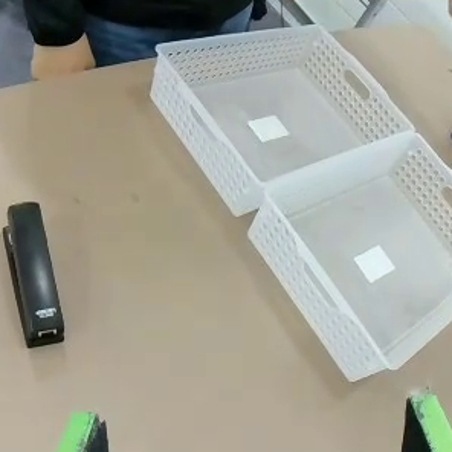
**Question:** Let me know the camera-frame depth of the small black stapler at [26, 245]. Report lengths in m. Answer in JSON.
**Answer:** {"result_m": 0.428}

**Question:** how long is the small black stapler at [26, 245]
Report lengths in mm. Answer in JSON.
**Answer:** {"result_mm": 118}

